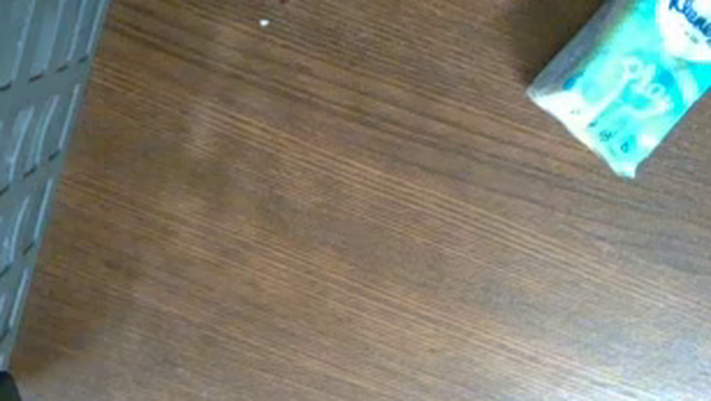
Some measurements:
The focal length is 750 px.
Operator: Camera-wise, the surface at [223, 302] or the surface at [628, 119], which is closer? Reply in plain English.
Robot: It looks like the surface at [628, 119] is nearer.
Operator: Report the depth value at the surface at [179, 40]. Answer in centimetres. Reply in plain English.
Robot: Close to 31.3 cm.
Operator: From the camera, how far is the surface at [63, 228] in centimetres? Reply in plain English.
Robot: The camera is 33.6 cm from the surface at [63, 228].
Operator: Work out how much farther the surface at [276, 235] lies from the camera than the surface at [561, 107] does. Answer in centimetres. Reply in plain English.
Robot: It's 5.4 cm deeper.
